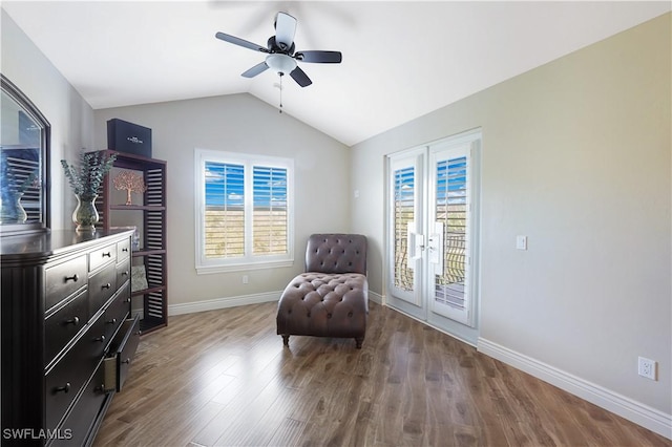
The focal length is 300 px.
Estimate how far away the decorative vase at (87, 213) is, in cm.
227.0
